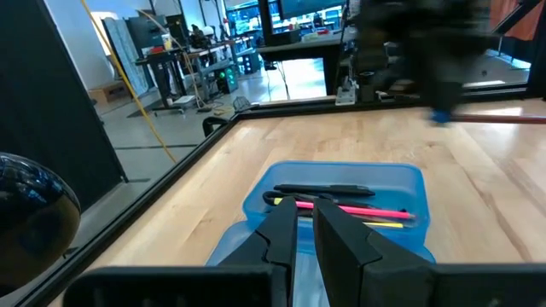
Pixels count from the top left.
What's the straight-line gap from fingertip to the supply box at (409,184) (centimetres)? Round it. Answer in JSON. -> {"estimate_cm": 32}
The black pen at (328,189): how far in front of the fingers, along the direction the hand points (centimetres)? Round it. Answer in JSON. -> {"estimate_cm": 27}
Please report the left/right offset of the black pen at (328,189) from the gripper. Answer in centimetres. Round it. Answer in JSON. Count right as positive. -> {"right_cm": 7}
